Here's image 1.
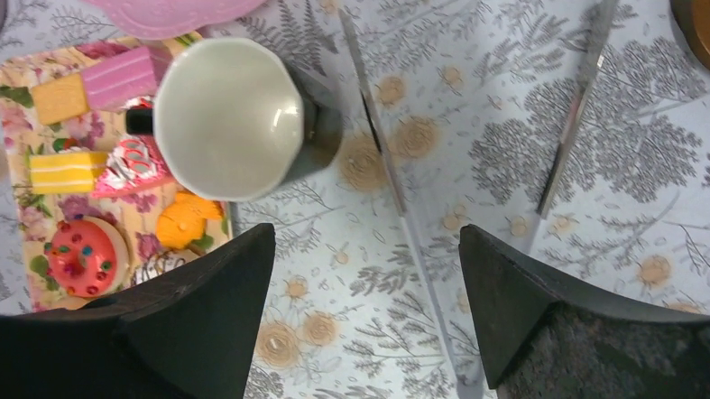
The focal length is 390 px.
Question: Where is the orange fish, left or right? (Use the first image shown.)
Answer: Left

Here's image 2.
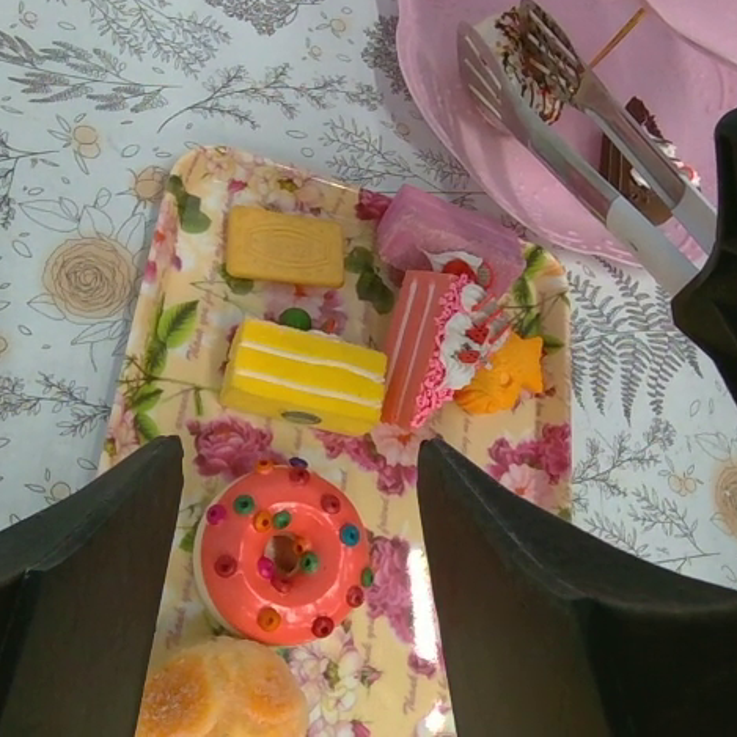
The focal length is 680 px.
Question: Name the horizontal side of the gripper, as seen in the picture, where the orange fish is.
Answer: Right

